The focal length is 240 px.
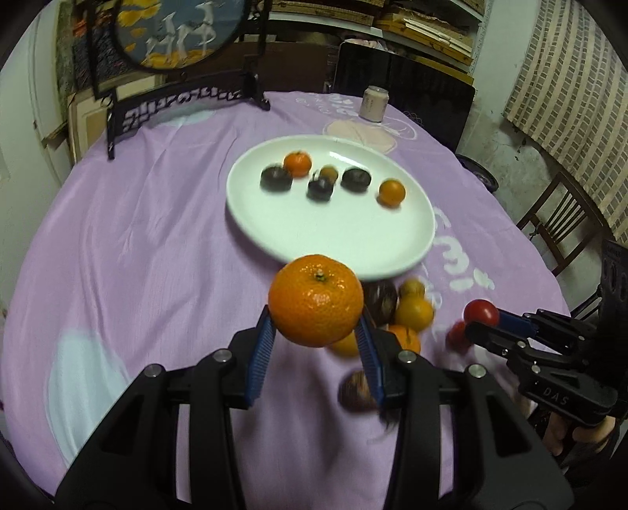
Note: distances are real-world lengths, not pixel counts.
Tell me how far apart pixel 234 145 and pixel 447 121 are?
1.498 metres

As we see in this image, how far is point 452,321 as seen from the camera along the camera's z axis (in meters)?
0.220

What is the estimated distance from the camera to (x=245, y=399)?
0.192 ft

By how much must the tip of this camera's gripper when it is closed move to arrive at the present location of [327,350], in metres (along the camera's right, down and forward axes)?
(0.011, 0.048, 0.056)

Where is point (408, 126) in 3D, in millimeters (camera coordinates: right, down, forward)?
(260, -338, 566)

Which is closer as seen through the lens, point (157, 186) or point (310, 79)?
point (157, 186)

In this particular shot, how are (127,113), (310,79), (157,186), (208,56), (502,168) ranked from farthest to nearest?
(502,168) > (310,79) > (208,56) > (127,113) > (157,186)

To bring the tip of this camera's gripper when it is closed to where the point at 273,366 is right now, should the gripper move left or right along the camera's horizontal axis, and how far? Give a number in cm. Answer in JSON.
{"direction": "left", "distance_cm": 3.1}

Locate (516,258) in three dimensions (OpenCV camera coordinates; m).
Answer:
(0.338, 0.016, 0.298)

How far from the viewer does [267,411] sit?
0.146 metres

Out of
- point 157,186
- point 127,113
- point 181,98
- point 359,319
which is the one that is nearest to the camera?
point 359,319

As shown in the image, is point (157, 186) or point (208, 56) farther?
point (208, 56)

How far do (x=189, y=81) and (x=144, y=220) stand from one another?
0.371 metres

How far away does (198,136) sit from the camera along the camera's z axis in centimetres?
38.4

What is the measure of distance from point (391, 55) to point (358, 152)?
1.080 meters

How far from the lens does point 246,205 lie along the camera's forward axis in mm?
254

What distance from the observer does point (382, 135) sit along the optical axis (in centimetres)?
48.1

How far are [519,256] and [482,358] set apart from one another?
0.752ft

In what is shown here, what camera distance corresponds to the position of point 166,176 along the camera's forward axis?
0.959ft

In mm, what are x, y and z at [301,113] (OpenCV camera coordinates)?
(-29, -319, 504)

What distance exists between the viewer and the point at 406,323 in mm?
189

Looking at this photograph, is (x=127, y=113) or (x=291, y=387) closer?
(x=291, y=387)

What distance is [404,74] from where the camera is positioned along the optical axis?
1.001 m

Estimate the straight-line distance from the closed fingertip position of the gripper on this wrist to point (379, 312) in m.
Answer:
0.085

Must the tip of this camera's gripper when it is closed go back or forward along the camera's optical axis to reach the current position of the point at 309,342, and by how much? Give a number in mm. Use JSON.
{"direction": "back", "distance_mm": 33}

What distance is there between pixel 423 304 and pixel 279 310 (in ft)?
0.479

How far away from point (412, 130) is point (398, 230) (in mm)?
418
